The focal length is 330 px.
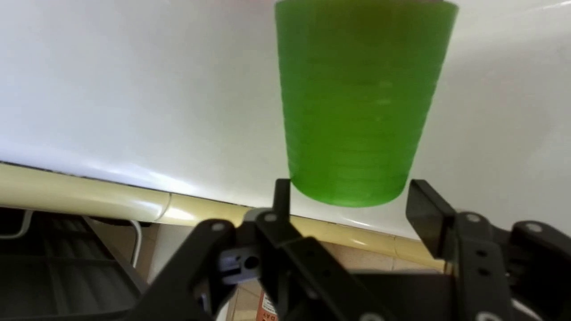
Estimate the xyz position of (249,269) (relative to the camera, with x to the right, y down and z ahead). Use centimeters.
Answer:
(-1.4, 3.9, 11.8)

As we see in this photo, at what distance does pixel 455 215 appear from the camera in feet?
0.416

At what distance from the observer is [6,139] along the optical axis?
5.39 inches

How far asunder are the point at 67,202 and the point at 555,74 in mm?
290

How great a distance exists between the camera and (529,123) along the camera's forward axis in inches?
8.97

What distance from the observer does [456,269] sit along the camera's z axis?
8.9 cm

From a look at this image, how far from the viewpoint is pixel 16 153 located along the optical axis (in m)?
0.143

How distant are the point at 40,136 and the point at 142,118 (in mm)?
43

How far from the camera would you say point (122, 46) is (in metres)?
0.154

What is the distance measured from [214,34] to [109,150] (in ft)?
0.273

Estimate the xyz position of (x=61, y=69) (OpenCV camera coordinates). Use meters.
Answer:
(-0.097, -0.040, 0.141)

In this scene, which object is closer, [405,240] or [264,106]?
[264,106]

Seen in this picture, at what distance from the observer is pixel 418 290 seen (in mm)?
89

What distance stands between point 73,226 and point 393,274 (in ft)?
1.025

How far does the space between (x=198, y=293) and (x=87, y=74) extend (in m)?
0.116

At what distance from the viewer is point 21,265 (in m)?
0.196

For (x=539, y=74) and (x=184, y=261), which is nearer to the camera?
(x=184, y=261)

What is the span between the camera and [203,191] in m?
0.207

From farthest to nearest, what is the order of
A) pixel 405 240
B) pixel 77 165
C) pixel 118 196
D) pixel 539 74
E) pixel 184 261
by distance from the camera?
pixel 405 240
pixel 539 74
pixel 118 196
pixel 77 165
pixel 184 261

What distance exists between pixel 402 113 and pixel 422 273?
0.050 m

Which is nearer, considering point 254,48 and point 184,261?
point 184,261

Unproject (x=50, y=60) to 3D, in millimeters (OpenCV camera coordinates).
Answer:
(-100, -43, 137)

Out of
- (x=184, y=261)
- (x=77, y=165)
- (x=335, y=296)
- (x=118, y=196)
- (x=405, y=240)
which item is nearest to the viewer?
(x=335, y=296)
